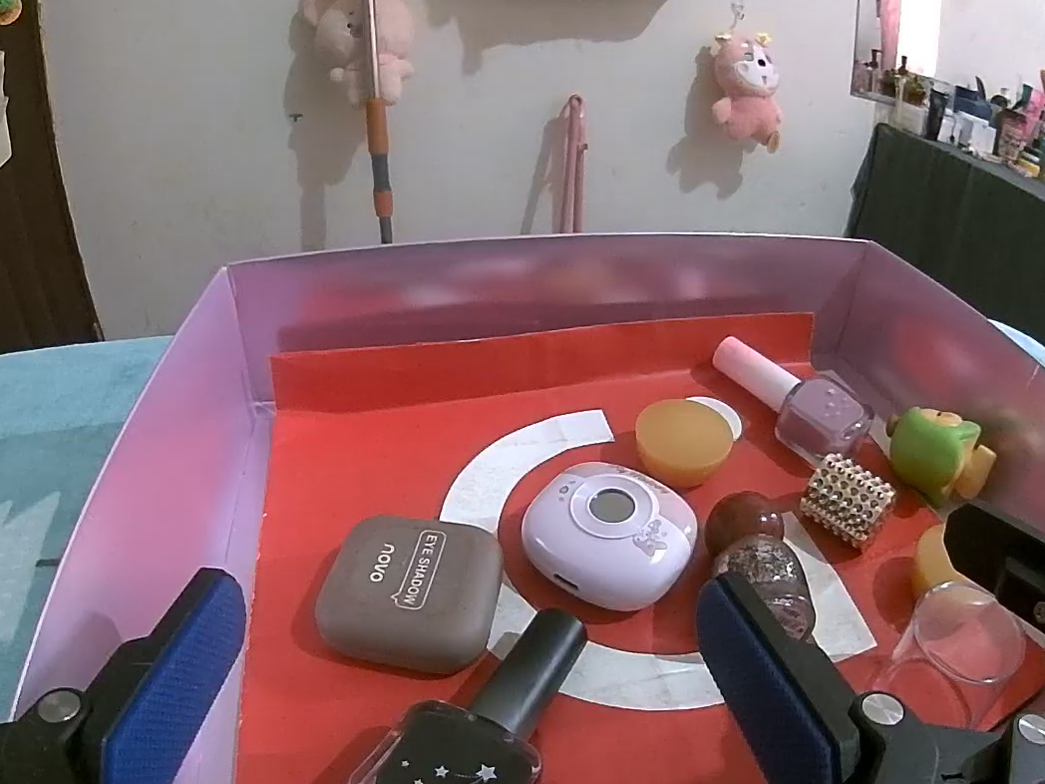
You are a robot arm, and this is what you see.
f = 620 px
Question: Someone sees this photo reflected in a mirror. Which half, left or right, should they look at to find the part of the lilac box at (174, 499)?
Answer: Right.

Question: If each half of the frame held a separate inventory, which half's inventory, left or right, would contain the lilac box at (174, 499)?
Answer: Left.

